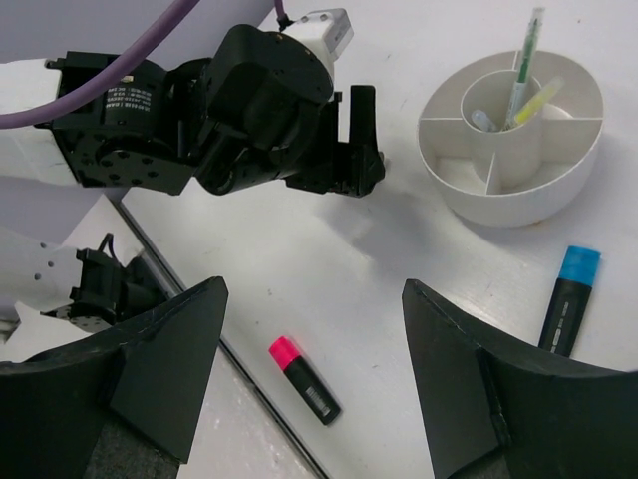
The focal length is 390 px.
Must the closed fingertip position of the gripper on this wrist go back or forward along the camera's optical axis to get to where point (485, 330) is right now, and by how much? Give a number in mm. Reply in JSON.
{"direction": "back", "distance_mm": 57}

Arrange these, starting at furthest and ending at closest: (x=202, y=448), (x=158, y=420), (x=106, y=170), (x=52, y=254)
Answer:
(x=202, y=448) > (x=52, y=254) > (x=106, y=170) > (x=158, y=420)

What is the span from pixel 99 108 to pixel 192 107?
0.055 metres

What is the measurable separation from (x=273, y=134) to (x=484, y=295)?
10.09 inches

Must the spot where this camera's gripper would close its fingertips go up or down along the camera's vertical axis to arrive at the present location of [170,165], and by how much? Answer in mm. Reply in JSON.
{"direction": "up", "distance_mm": 65}

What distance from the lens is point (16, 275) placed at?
0.379m

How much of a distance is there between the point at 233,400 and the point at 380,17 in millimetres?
566

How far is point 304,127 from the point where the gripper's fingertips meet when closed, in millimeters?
140

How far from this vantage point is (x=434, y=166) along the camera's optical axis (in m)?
0.397

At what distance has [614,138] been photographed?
14.77 inches

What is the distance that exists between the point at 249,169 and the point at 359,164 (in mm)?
111

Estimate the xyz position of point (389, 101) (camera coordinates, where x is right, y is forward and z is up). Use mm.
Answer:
(81, 515, 178)

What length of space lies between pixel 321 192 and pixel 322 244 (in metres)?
0.121

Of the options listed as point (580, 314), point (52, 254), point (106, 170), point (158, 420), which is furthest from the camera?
point (52, 254)

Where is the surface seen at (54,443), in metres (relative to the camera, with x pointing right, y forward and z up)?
(-0.043, 0.061, -0.033)

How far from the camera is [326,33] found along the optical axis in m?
0.303

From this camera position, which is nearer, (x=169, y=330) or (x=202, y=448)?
(x=169, y=330)

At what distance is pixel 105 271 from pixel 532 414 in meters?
0.517

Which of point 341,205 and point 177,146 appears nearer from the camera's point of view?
point 177,146

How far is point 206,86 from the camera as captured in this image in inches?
9.52

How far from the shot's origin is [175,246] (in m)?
0.601

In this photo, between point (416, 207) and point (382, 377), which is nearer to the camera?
point (382, 377)

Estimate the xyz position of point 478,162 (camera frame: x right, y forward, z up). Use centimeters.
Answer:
(13.8, 35.7, 6.8)

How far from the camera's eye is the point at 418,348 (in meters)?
0.124

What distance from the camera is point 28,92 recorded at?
0.734ft

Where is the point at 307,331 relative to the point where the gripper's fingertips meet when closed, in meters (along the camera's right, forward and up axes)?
(-0.017, 0.301, -0.090)

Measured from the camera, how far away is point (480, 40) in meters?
0.485
